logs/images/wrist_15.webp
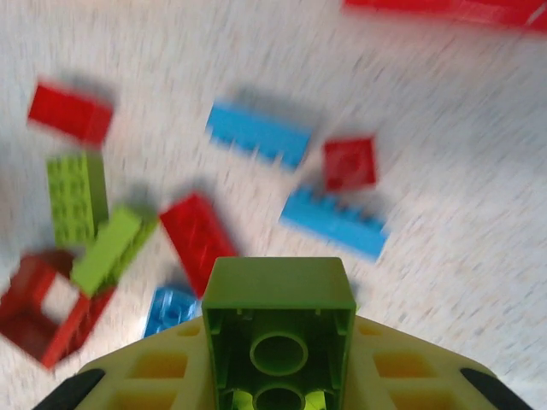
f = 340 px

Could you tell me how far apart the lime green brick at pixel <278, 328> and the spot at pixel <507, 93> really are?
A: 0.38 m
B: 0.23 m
B
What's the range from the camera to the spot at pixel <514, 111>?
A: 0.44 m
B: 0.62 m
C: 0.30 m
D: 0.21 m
D
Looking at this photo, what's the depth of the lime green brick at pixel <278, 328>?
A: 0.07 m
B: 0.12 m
A
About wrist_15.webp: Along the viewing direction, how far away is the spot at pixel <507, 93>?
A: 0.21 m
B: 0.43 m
A
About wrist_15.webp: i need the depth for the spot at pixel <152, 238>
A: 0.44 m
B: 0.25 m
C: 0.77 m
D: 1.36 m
B
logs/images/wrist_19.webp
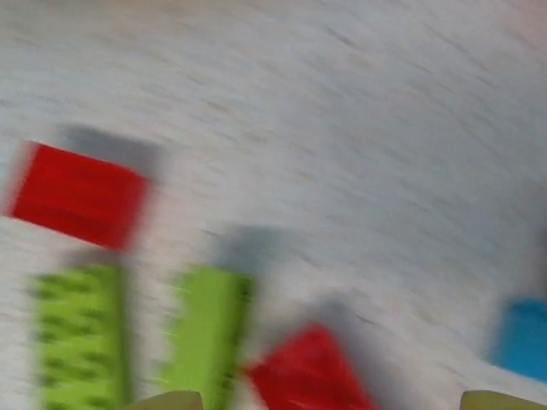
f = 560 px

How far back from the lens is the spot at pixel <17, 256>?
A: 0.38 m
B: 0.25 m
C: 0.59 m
B
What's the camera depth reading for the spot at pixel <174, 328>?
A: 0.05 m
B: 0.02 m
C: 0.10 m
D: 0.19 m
D
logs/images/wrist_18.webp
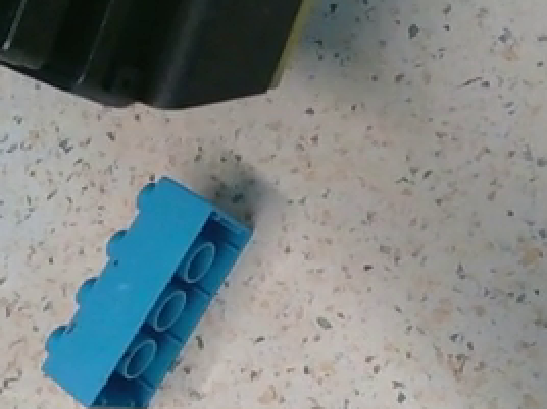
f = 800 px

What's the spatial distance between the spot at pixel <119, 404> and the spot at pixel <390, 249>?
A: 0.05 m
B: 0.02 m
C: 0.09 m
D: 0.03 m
C
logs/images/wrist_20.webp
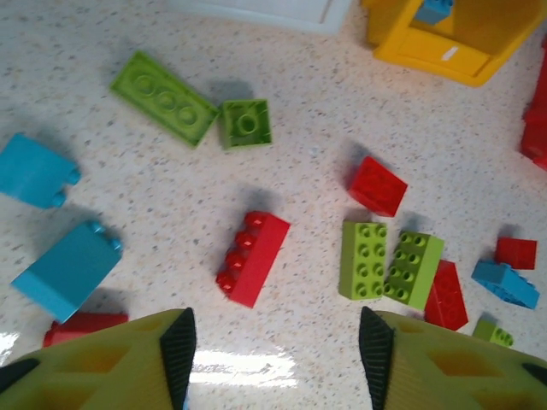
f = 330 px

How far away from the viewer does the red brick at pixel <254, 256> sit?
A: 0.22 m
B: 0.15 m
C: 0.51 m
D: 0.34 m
A
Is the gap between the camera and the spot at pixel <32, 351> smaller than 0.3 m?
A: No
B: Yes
B
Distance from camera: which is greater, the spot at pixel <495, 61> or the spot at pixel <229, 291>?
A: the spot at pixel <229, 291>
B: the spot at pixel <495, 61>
B
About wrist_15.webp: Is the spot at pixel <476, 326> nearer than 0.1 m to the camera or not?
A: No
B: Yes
A
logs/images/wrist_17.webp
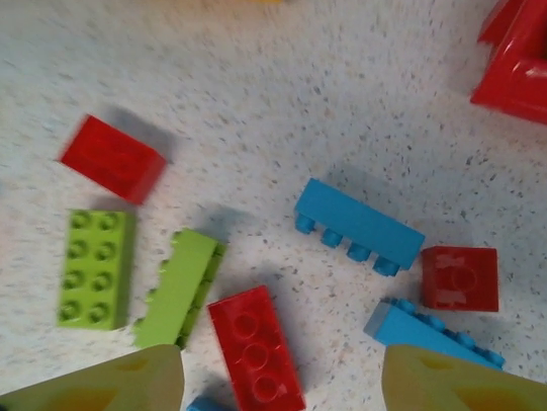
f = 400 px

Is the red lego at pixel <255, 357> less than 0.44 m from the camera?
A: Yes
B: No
A
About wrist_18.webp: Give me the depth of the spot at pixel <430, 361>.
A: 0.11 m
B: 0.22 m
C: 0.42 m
B
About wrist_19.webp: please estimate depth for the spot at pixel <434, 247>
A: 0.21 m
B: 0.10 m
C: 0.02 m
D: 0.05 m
A
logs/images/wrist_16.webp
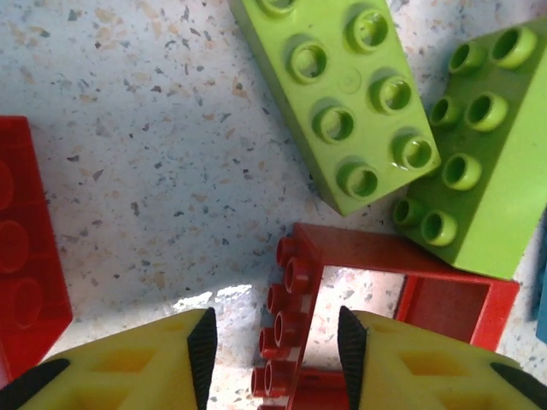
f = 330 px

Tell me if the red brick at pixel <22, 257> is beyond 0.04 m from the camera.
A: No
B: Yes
B
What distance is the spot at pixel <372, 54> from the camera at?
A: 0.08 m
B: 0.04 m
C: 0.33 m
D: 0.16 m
A
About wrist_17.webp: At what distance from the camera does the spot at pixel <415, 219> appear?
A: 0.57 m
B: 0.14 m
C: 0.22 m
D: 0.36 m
C
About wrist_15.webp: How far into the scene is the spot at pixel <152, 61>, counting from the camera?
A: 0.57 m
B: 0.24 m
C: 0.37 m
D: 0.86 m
B
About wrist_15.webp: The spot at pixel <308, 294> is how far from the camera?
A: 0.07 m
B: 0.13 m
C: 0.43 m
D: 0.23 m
A
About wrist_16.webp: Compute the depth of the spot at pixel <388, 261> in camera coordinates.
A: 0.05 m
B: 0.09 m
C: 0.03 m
B
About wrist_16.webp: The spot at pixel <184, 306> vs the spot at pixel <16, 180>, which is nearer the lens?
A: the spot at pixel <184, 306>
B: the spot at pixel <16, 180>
B
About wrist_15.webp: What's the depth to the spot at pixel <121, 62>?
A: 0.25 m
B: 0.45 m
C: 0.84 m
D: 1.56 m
A
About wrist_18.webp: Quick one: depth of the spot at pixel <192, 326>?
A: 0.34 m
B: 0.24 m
B
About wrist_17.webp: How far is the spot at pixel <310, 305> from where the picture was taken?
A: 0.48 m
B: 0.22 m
B
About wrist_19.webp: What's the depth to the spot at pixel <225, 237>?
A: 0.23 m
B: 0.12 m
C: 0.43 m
A
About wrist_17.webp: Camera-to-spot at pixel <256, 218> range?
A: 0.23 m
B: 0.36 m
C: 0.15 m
A
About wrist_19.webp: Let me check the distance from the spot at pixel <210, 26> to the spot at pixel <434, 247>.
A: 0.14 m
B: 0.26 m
A
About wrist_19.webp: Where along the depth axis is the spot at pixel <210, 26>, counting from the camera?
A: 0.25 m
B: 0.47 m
A
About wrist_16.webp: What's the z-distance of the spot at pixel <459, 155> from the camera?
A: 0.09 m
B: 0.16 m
A
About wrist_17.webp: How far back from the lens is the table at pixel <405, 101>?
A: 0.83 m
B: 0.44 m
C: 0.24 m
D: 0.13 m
C
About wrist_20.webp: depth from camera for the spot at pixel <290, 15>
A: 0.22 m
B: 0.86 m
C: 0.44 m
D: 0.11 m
A
